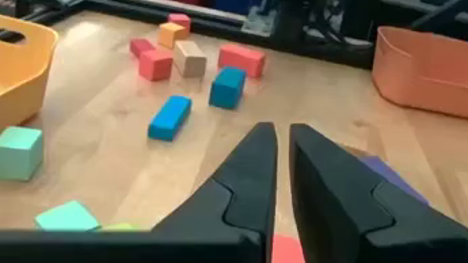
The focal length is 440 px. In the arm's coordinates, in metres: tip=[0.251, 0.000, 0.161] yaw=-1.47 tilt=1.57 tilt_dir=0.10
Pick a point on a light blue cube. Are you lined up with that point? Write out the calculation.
Light blue cube: pixel (69, 217)
Where the gripper would land if lowered vertically: below the picture
Offset right in the picture ≈ -0.097 m
Offset up in the picture ≈ 0.134 m
Picture right, in the arm's axes = (cos(yaw), sin(yaw)) = (cos(-1.47), sin(-1.47)) = (0.101, -0.995)
Picture up, in the arm's axes = (-sin(yaw), cos(yaw)) = (0.995, 0.101)
Move = offset right * picture right + offset up * picture up = -0.097 * (0.101, -0.995) + 0.134 * (0.995, 0.101) = (0.124, 0.110) m
New position = tip + move = (0.251, 0.000) + (0.124, 0.110) = (0.375, 0.110) m
Distance to move = sqrt(0.124^2 + 0.110^2) = 0.166 m
Lined up (within 0.02 m)? 0.166 >= 0.02, so no
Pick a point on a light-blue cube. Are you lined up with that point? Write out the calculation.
Light-blue cube: pixel (18, 145)
Where the gripper would land if lowered vertically: below the picture
Offset right in the picture ≈ -0.161 m
Offset up in the picture ≈ 0.201 m
Picture right, in the arm's axes = (cos(yaw), sin(yaw)) = (cos(-1.47), sin(-1.47)) = (0.101, -0.995)
Picture up, in the arm's axes = (-sin(yaw), cos(yaw)) = (0.995, 0.101)
Move = offset right * picture right + offset up * picture up = -0.161 * (0.101, -0.995) + 0.201 * (0.995, 0.101) = (0.184, 0.180) m
New position = tip + move = (0.251, 0.000) + (0.184, 0.180) = (0.435, 0.180) m
Distance to move = sqrt(0.184^2 + 0.180^2) = 0.257 m
Lined up (within 0.02 m)? 0.257 >= 0.02, so no
